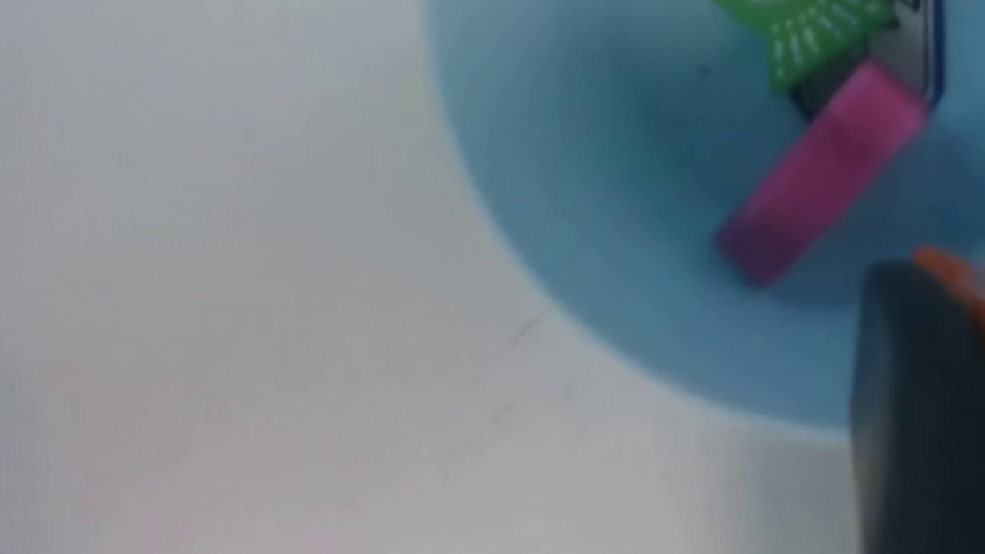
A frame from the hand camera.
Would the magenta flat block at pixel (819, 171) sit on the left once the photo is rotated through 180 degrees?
Yes.

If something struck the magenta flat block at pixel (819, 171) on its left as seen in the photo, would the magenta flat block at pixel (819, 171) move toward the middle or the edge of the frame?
The edge.

